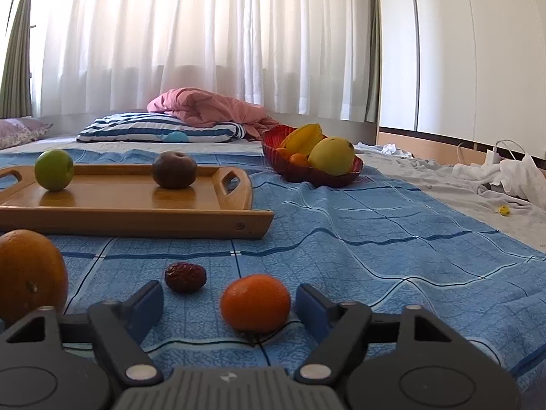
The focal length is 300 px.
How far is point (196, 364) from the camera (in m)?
0.117
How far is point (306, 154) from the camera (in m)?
0.549
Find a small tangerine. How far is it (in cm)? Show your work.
Position in the image: (255, 303)
Opposite edges: (219, 304), (291, 304)
Size in pixels = 291 − 219 = 72 px
Physical size ≈ 3.4 cm
Depth = focal length × physical size ÷ size in pixels = 300 × 3.4 ÷ 72 = 14.2 cm
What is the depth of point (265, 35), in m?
1.530
